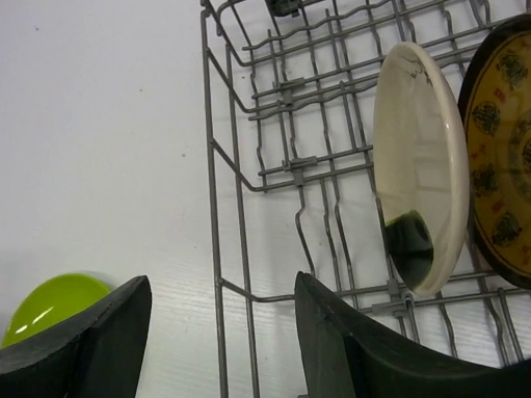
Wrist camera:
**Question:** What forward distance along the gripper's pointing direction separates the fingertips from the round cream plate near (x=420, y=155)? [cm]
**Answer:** 11.2 cm

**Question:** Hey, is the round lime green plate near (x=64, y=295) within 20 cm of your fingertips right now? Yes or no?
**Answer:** No

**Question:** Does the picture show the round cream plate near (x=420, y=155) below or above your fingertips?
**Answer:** Above

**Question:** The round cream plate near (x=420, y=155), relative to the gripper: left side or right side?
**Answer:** Right

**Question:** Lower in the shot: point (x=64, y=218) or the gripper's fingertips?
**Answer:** The gripper's fingertips

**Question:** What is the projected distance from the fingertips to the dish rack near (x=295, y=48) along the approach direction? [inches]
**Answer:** 12.0 in

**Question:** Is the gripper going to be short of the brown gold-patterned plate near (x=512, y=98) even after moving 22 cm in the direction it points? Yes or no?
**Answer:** No

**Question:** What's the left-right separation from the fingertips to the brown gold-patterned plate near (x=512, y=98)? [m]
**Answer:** Right: 0.172 m

